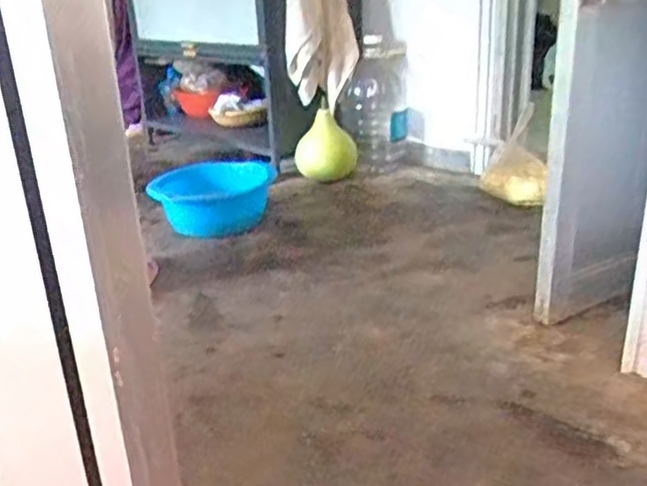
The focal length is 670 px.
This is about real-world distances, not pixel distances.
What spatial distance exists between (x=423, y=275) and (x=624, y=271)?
0.385 meters

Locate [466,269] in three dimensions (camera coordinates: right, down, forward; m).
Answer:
(0.298, 0.056, 1.411)

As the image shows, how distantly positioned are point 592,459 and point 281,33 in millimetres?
1358

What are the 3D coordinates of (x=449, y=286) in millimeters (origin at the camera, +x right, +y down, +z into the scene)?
(253, 87, 1360)

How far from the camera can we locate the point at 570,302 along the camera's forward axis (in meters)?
1.167

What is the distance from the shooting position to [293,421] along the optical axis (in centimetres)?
98.8

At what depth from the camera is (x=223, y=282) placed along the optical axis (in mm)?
1379

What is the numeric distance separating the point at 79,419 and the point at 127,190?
85 mm

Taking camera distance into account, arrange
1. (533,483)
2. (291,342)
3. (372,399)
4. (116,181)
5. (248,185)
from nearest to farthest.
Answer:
(116,181)
(533,483)
(372,399)
(291,342)
(248,185)

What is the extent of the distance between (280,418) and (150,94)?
1672 millimetres

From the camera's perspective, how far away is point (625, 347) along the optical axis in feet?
3.462

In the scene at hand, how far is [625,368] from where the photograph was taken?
1057mm

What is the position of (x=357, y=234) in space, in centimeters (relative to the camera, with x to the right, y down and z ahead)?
(8.4, -2.1, 166.3)

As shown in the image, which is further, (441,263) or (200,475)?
(441,263)

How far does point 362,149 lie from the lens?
76.60 inches

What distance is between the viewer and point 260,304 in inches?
50.93

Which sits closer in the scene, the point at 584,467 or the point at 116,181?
the point at 116,181

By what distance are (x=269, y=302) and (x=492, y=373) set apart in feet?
1.442

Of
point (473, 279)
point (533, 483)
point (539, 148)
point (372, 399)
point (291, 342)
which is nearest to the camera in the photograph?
point (533, 483)

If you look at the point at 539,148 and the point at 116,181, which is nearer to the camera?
the point at 116,181

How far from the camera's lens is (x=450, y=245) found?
4.941 feet

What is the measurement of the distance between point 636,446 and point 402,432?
0.305 metres

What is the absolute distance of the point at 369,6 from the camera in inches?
78.90
